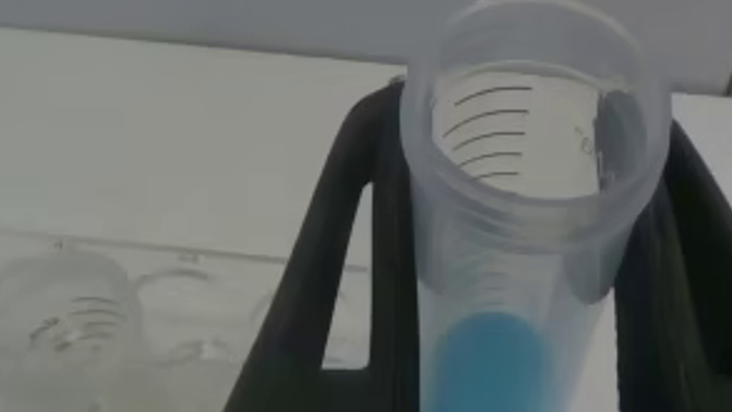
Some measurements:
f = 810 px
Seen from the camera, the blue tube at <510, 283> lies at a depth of 10.5 centimetres.
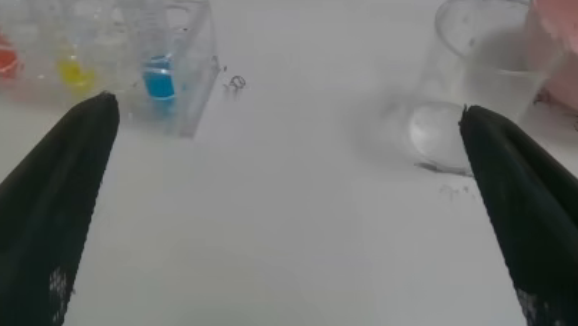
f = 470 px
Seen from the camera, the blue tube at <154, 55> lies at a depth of 31.9 centimetres.
